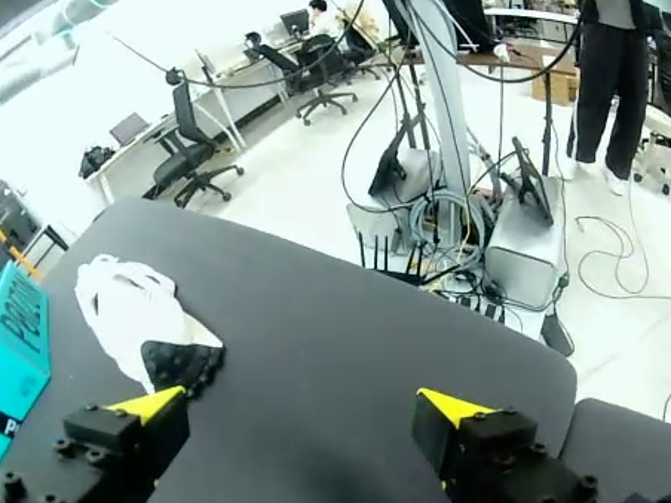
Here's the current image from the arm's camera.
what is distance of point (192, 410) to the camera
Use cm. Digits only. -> 23.8
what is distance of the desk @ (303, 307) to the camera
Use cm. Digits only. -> 29.2
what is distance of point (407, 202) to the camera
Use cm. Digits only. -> 105.0
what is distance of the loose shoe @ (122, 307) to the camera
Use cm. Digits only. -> 23.1
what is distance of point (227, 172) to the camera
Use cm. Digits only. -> 271.3
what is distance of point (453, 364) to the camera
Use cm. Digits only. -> 21.0
